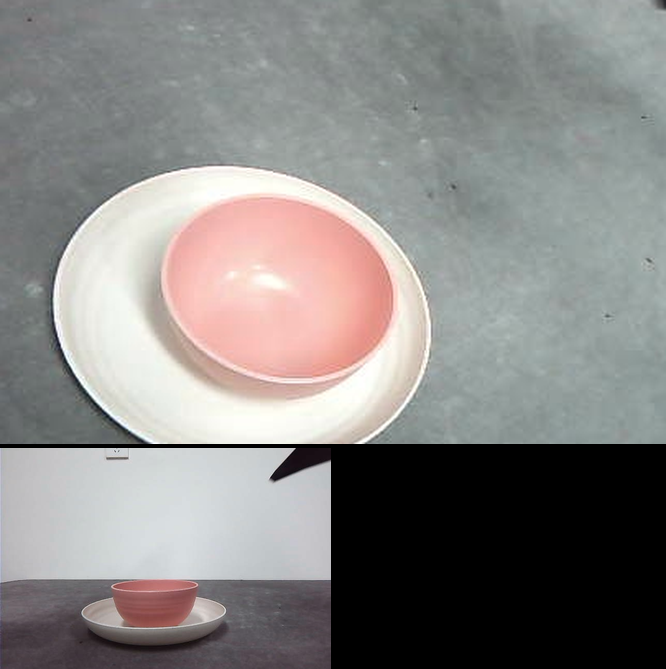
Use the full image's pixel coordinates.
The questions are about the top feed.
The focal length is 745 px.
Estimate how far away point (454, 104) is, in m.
0.618
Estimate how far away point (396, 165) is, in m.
0.552
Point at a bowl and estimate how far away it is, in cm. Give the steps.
Pixel: (278, 288)
Opposite edges: (163, 288), (391, 288)
Apparent size = 391 - 163 = 228 px
True size: about 12.5 cm
Distance from the camera = focal length * true size / apparent size = 745 * 12.5 / 228 = 40.8 cm
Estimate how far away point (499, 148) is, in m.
0.605
